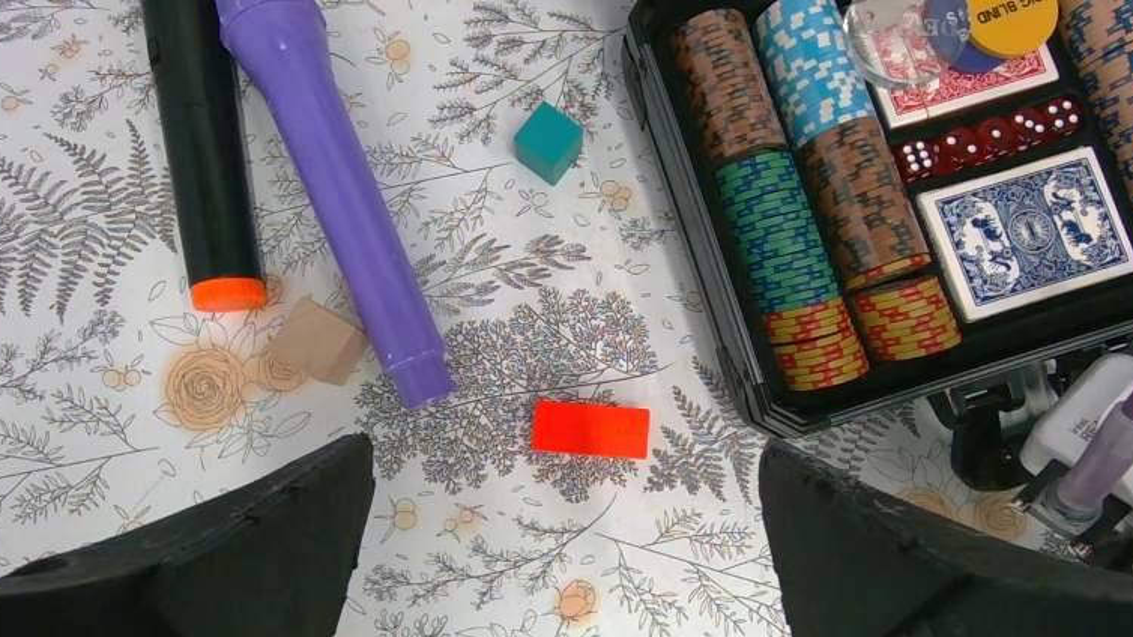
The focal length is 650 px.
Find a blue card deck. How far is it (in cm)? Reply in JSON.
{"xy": [1033, 233], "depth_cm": 31.0}
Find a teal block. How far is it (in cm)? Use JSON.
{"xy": [547, 140], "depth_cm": 31.4}
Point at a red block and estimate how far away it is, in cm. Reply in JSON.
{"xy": [591, 427], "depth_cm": 30.8}
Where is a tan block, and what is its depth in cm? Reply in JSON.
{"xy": [316, 340], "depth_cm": 29.7}
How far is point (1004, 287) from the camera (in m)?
0.306
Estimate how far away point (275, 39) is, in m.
0.299
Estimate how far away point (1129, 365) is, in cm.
19.2
